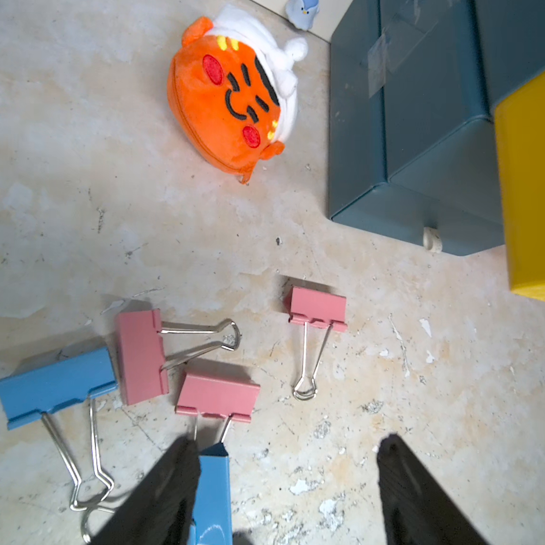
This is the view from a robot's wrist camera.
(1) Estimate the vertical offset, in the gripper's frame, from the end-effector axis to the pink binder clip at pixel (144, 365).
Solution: Down by 49 mm.
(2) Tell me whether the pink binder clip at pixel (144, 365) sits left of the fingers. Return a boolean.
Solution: True
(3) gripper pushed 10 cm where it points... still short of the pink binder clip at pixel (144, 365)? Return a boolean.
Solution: False
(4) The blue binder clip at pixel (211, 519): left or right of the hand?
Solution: Left.
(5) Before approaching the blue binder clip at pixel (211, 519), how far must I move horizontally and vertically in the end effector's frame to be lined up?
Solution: Left by 50 mm; down by 123 mm.
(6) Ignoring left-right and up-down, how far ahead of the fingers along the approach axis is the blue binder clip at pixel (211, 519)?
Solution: Approximately 45 mm.
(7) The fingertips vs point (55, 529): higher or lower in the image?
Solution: Higher.
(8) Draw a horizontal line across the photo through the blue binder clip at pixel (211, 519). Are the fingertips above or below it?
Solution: Above.
